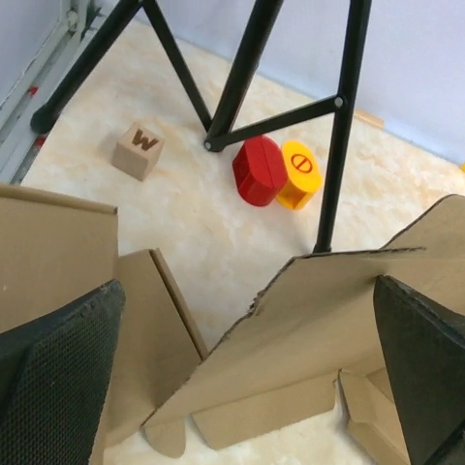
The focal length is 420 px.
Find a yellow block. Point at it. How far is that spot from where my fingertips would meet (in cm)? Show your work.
Where the fingertips would meet: pixel (251, 287), depth ≈ 14.9 cm
Yellow block: pixel (305, 181), depth ≈ 40.1 cm
Forward = object depth - fingertip depth = 40.1 - 14.9 = 25.2 cm
Right of the fingertips ≈ 5.2 cm
Down from the fingertips ≈ -6.8 cm
Distance = √(forward² + right² + down²) = √(25.2² + 5.2² + (-6.8)²) = 26.6 cm
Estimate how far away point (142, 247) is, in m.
0.33
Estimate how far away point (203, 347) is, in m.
0.27
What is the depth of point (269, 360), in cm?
22.5
